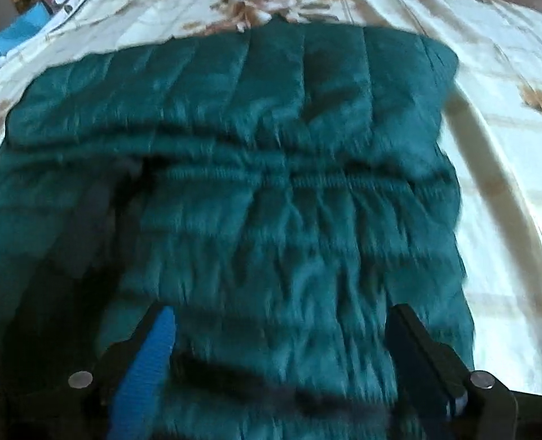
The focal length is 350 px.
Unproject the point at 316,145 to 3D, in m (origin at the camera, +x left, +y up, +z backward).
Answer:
(-0.027, 0.045, -0.204)

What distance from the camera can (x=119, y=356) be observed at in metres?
0.079

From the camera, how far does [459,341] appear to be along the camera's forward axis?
14.3 centimetres

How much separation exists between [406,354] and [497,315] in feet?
0.410

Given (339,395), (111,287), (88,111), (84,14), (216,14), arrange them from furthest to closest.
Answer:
(84,14) > (216,14) > (88,111) > (111,287) > (339,395)

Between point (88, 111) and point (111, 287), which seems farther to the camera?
point (88, 111)

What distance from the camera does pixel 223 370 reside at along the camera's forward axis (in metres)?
0.152

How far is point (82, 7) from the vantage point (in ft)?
2.504

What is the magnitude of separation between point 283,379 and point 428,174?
149 mm

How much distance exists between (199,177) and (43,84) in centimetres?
21.4

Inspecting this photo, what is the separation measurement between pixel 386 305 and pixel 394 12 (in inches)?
18.32

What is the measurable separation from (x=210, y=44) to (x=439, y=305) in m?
0.266

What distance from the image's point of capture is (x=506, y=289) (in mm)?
175

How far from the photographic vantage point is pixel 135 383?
7.5 centimetres

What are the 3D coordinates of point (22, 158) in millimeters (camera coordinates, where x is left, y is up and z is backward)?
(239, 59, -267)

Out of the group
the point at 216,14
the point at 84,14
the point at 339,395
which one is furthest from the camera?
the point at 84,14

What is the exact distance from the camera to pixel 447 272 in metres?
0.167

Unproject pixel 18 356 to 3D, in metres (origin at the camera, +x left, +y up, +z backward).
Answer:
(0.151, -0.082, -0.154)

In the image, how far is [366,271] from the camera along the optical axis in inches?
6.89

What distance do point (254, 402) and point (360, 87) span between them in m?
0.197

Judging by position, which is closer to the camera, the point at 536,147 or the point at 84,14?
the point at 536,147

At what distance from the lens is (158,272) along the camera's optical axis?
0.188m

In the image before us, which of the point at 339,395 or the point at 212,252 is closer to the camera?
the point at 339,395
